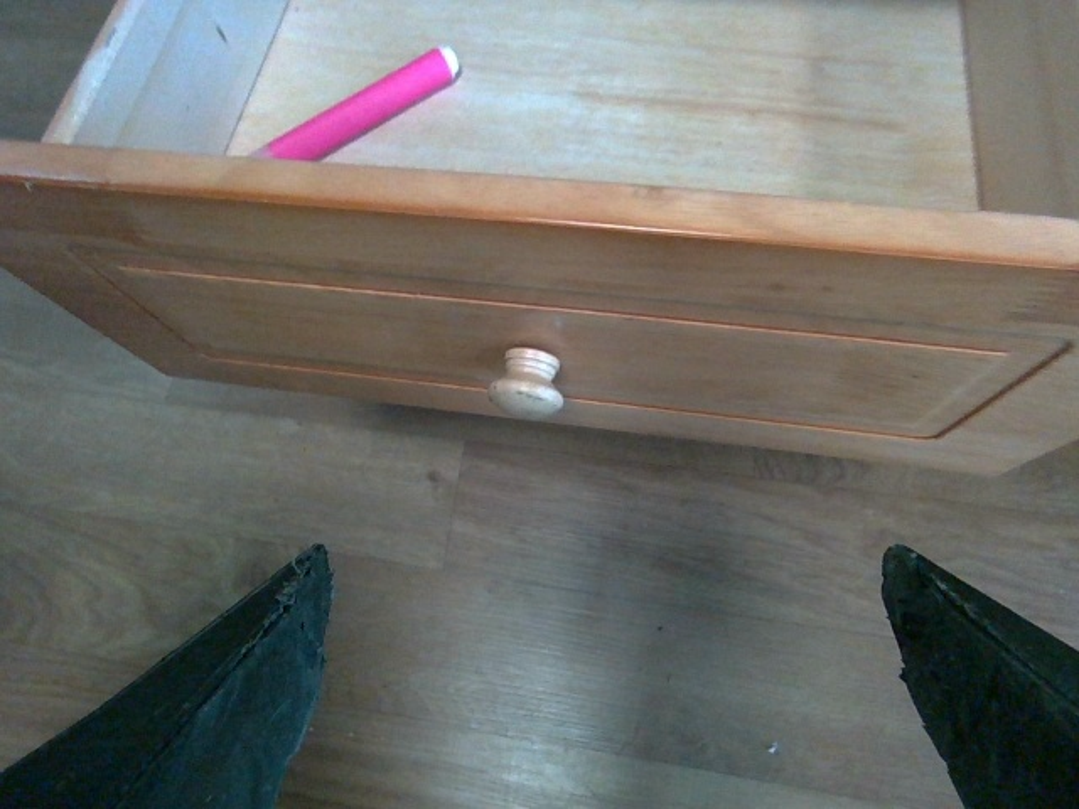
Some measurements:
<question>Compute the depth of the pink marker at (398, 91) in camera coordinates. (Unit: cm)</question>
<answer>30.6 cm</answer>
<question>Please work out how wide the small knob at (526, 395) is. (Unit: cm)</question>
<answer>1.8 cm</answer>
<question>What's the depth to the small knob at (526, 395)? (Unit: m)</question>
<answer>0.213 m</answer>
